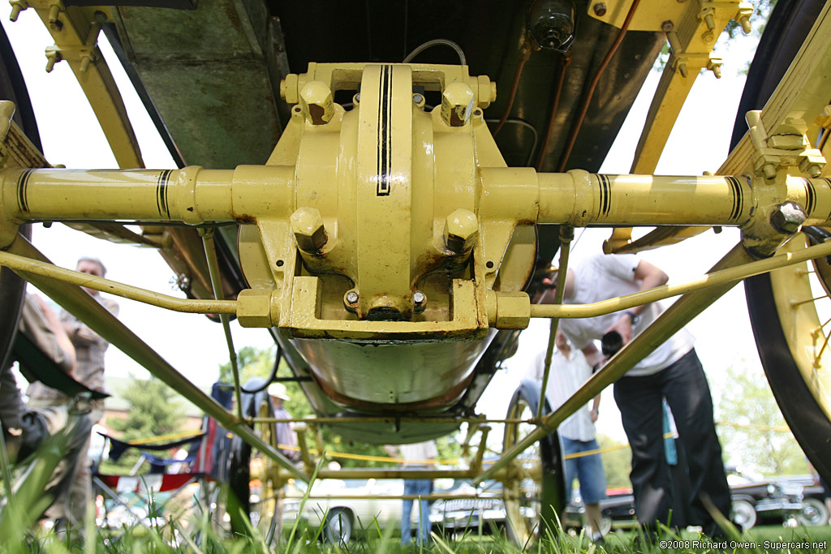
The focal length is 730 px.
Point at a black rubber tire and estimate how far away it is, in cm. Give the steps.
Pixel: (243, 472)
Endpoints: (245, 533), (251, 379)
Size in the image = √((251 - 245)² + (533 - 379)²) = 154 px
Physical size ≈ 78.2 cm
Distance from the camera = focal length · physical size / size in the image = 730 · 78.2 / 154 = 370.7 cm
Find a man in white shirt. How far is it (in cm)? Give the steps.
Pixel: (650, 391)
Endpoints: (600, 256), (710, 533)
Size in the image = √((710 - 600)² + (533 - 256)²) = 298 px
Physical size ≈ 151.4 cm
Distance from the camera = focal length · physical size / size in the image = 730 · 151.4 / 298 = 370.9 cm
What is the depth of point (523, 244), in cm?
208.8
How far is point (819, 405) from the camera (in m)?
2.122
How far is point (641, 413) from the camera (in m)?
3.795
